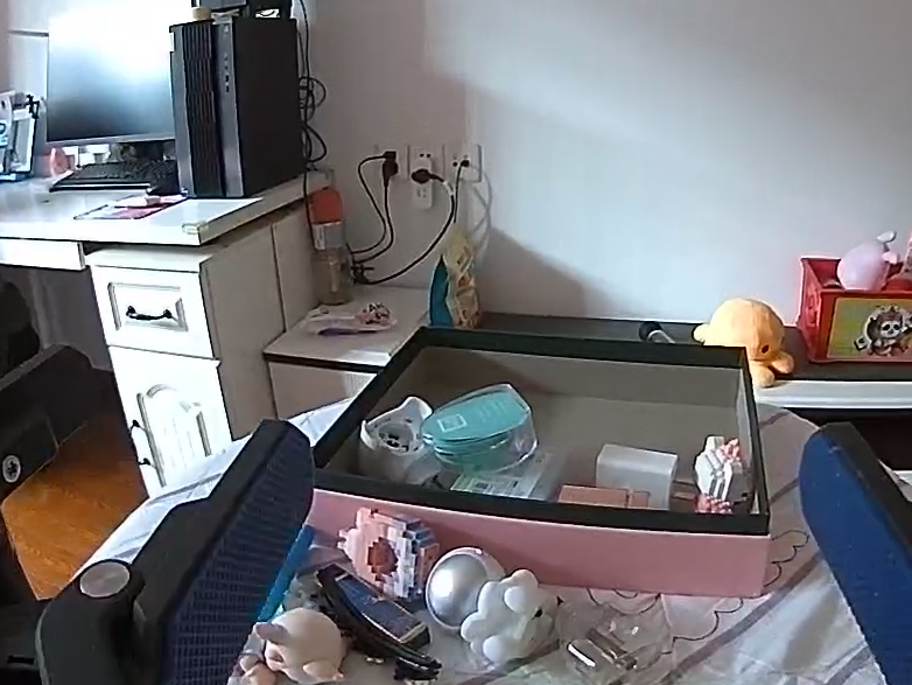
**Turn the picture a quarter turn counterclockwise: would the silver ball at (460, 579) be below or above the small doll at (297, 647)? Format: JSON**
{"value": "above"}

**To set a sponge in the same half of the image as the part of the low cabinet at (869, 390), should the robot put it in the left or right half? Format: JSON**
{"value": "right"}

